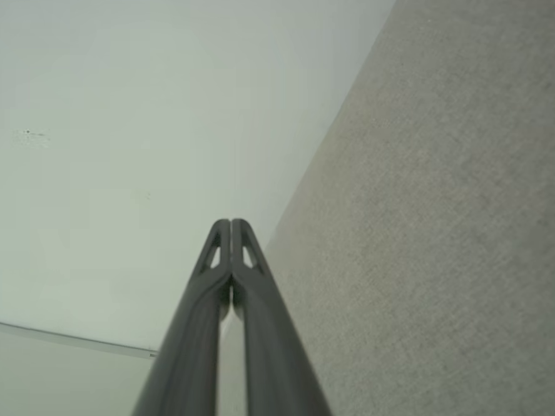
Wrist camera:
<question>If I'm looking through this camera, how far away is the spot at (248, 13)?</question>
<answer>around 49.4 cm</answer>
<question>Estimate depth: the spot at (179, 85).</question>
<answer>around 54.7 cm</answer>
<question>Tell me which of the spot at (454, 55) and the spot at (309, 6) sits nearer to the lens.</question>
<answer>the spot at (454, 55)</answer>
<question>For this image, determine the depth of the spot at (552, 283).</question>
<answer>around 14.1 cm</answer>
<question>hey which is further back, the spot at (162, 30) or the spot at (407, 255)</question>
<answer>the spot at (162, 30)</answer>
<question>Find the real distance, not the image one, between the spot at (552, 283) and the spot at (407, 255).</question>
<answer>around 8.0 cm</answer>
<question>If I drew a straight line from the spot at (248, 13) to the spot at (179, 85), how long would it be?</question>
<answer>around 16.8 cm</answer>
